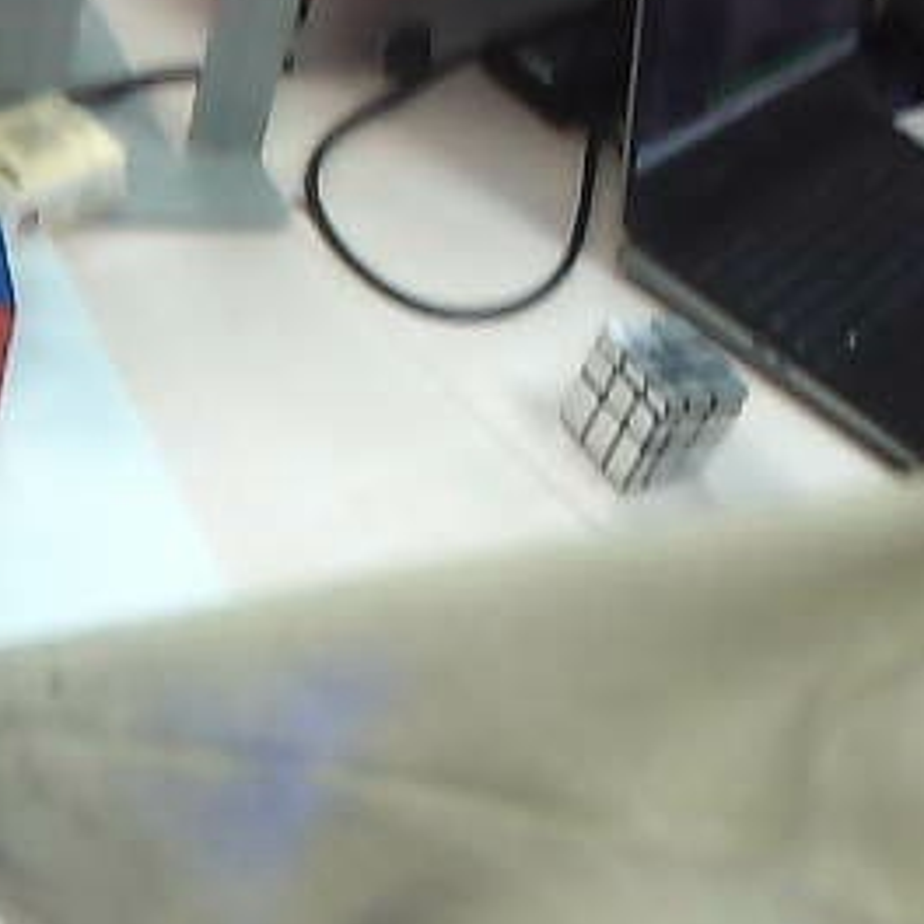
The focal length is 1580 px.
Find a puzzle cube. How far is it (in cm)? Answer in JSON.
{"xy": [659, 397], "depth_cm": 75.6}
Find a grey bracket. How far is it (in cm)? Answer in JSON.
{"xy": [222, 152], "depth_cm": 85.3}
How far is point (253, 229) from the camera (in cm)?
82.2
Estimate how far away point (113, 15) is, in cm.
91.2
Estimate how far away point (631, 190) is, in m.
0.894
